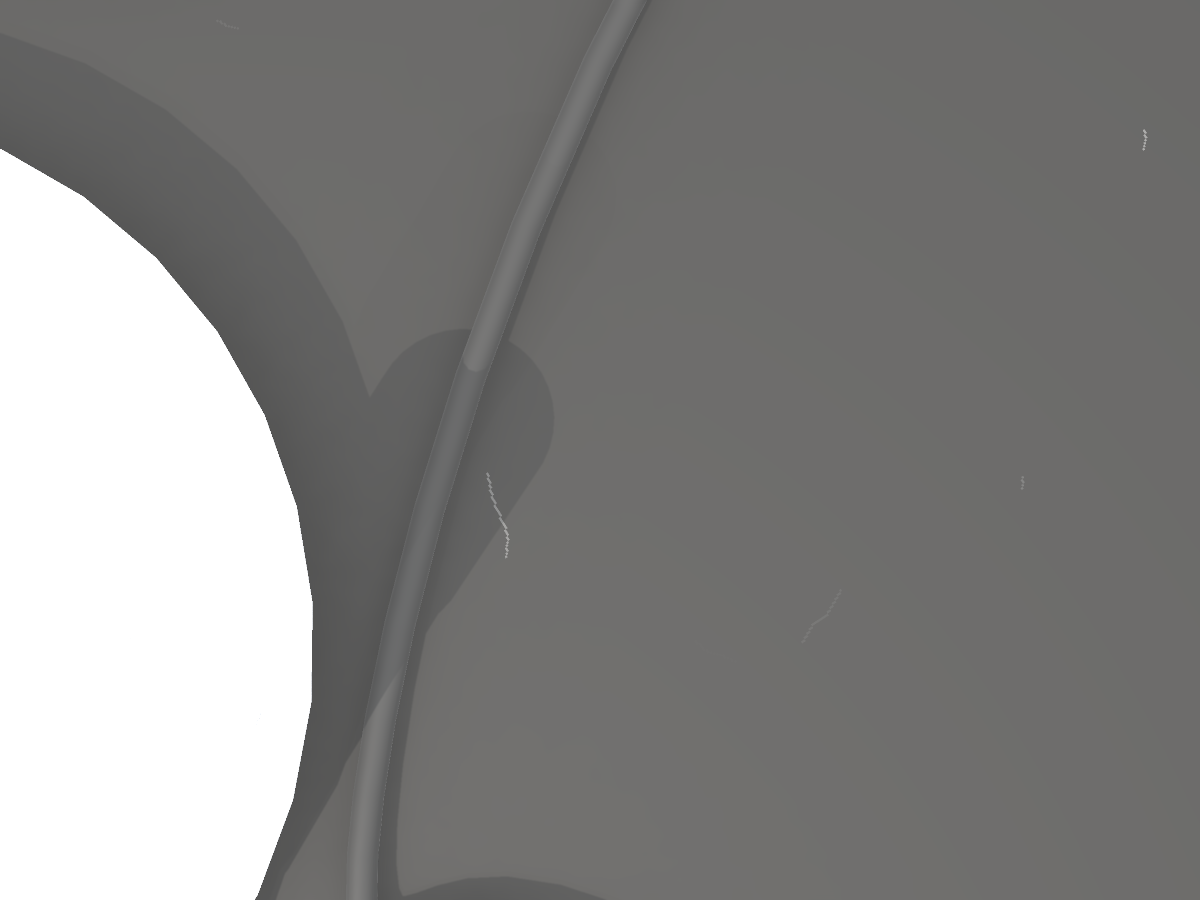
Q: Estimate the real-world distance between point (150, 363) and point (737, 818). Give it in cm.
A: 15.1 centimetres
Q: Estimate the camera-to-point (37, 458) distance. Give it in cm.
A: 43.4 centimetres
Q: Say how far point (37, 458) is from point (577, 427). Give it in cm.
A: 11.1 centimetres
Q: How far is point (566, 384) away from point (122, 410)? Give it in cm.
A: 9.1 centimetres
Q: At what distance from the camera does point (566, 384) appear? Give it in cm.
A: 44.0 centimetres
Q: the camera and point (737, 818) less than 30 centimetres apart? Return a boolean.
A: false
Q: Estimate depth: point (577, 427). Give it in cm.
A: 43.9 centimetres
